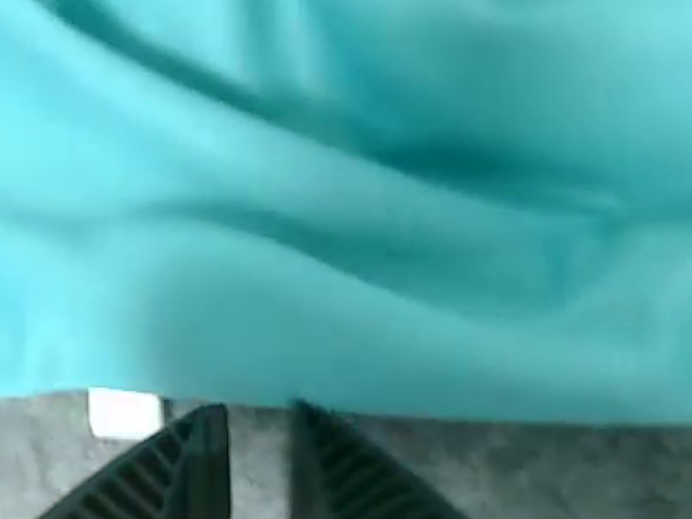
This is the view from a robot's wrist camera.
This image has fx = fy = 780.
Q1. I'd like the distance from the camera to the surface at (128,90).
A1. ~13.4 cm.

Q2. what is distance of the surface at (675,469) to the camera
A2. ~13.5 cm.

Q3. What's the distance from my viewpoint to the surface at (573,14)?
A3. ~13.4 cm.

